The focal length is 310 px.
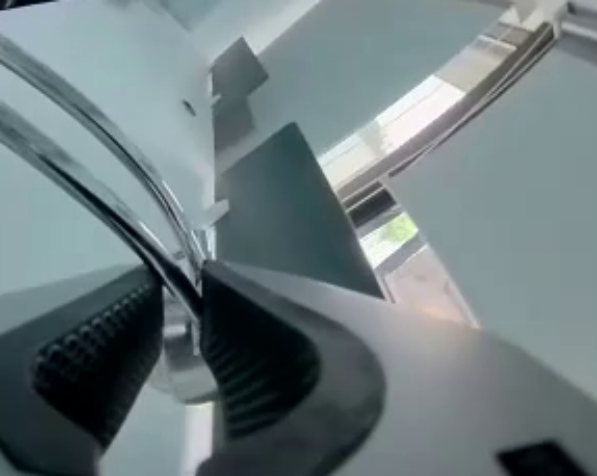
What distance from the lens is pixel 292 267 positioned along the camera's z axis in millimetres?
477

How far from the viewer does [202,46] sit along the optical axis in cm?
161.8

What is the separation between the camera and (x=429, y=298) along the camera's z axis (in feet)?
3.122

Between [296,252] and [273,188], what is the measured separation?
16.1cm

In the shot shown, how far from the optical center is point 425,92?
32.82 inches

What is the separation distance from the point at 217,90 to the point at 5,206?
1.082 m

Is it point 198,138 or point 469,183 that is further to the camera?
point 198,138

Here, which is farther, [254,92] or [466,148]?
[254,92]

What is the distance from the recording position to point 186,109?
2.805 ft

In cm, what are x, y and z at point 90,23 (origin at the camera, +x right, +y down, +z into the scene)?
(-51.1, -51.6, 53.9)

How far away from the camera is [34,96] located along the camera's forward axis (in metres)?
0.313

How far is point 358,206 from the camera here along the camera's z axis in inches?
32.83

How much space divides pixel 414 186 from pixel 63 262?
704 millimetres

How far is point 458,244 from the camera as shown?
635 millimetres

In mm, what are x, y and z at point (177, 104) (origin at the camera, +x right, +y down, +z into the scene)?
(-344, -377, 813)

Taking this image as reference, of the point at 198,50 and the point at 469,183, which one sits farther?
the point at 198,50

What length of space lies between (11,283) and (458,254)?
68.8cm

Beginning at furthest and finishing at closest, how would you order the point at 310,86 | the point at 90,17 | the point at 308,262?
the point at 310,86
the point at 90,17
the point at 308,262

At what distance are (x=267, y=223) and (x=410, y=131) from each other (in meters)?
0.509

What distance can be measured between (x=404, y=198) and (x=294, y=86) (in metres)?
0.722

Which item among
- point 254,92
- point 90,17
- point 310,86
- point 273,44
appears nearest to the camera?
point 90,17

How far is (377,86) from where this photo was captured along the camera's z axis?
908 millimetres

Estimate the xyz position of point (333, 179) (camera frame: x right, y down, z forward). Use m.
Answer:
(0.101, -0.156, 0.899)
